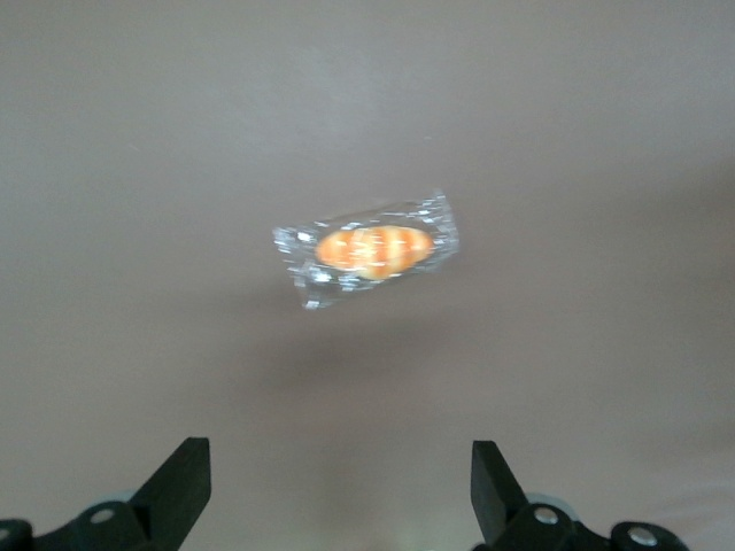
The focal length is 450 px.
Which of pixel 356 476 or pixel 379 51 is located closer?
pixel 379 51

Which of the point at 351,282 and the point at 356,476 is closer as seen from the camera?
the point at 351,282

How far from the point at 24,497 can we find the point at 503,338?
66.5 centimetres

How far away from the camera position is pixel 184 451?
0.440ft

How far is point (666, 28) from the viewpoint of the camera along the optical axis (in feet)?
1.68

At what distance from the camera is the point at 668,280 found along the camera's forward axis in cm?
58.4

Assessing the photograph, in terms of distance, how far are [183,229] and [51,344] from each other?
0.22 m

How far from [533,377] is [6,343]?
668 millimetres

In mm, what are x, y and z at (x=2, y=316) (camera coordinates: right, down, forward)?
(-442, 41, 532)

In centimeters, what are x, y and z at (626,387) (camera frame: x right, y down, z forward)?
(35.4, 14.7, 61.4)

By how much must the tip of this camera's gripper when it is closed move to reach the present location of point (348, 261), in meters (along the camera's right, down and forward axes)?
(-0.015, -0.077, 0.372)

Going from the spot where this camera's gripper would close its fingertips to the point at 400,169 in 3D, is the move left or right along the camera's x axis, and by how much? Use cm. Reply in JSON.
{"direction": "right", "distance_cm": 4.7}

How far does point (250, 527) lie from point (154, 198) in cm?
46.2

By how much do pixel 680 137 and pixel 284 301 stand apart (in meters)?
0.53

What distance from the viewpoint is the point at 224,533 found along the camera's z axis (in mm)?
620

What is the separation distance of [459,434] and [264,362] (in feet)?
0.93

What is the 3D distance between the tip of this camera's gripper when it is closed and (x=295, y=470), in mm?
494

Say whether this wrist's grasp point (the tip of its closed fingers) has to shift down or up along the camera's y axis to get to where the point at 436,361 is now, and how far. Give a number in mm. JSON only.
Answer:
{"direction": "down", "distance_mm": 52}

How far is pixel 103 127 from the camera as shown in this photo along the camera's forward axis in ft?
1.61

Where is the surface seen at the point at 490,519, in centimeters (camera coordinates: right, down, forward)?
(3.3, 6.6, 12.3)

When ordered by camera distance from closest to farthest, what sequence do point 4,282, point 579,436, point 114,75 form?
point 114,75 < point 4,282 < point 579,436

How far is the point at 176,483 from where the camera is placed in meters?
0.12

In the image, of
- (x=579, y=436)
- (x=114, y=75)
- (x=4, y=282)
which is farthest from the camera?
(x=579, y=436)

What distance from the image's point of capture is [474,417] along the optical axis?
0.61 m

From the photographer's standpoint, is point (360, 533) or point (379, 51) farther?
point (360, 533)

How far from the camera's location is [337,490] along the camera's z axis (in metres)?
0.62

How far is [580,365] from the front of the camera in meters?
0.60
